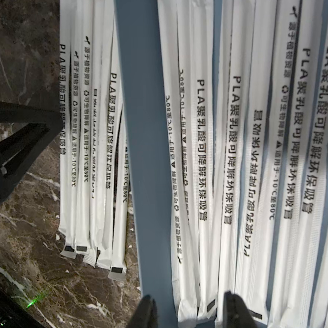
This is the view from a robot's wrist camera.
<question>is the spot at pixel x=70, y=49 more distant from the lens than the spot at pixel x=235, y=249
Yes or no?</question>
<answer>yes</answer>
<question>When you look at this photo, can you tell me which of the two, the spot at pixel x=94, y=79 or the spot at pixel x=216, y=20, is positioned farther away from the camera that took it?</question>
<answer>the spot at pixel x=94, y=79</answer>
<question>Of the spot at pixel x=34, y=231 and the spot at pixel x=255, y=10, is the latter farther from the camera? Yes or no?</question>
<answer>no</answer>
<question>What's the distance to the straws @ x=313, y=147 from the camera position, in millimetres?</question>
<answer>approx. 134 mm</answer>
